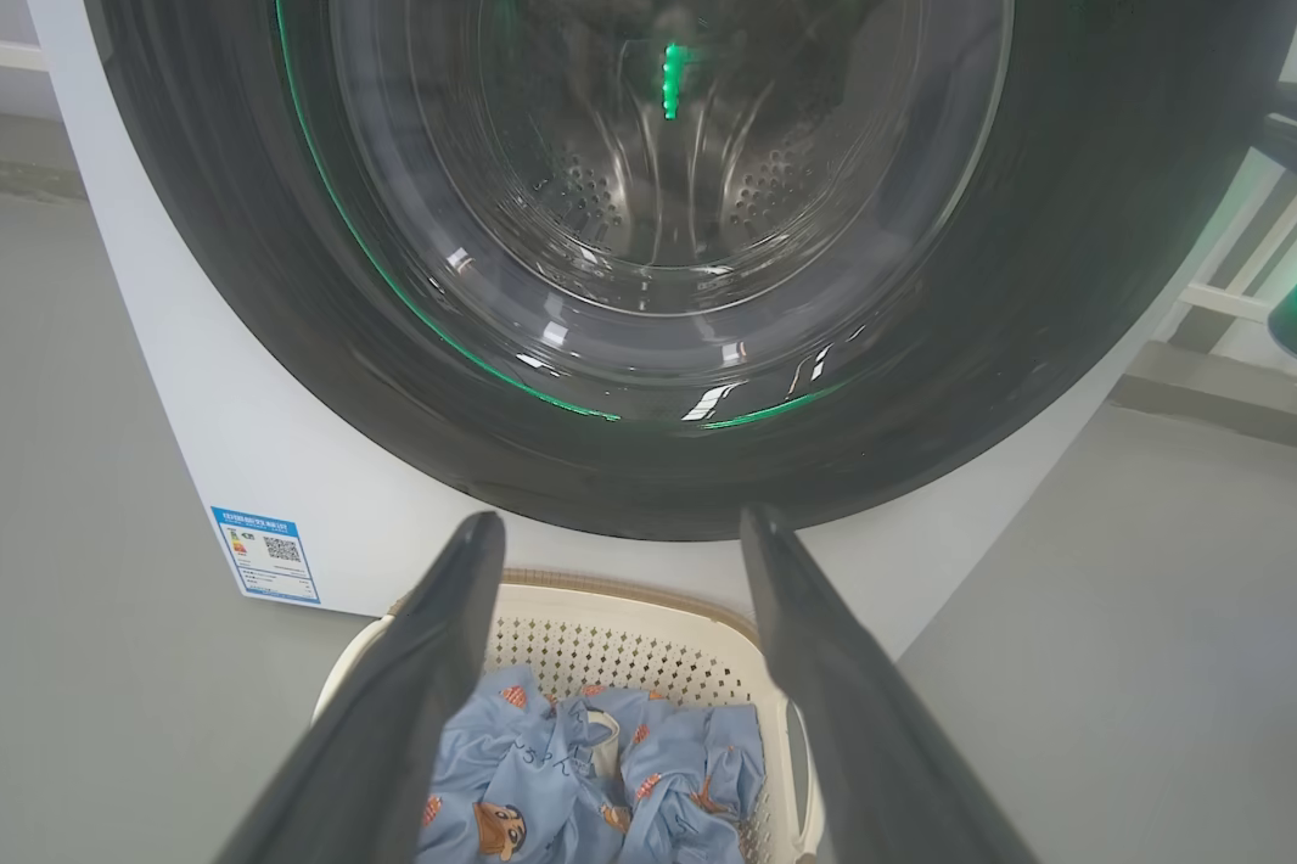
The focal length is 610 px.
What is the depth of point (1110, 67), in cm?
22.2
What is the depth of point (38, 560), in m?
0.516
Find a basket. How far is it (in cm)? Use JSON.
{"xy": [616, 627], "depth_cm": 46.2}
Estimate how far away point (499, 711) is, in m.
0.395
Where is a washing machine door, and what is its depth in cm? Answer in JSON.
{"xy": [1077, 297], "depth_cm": 27.3}
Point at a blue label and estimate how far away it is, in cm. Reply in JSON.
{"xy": [265, 555], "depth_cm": 46.8}
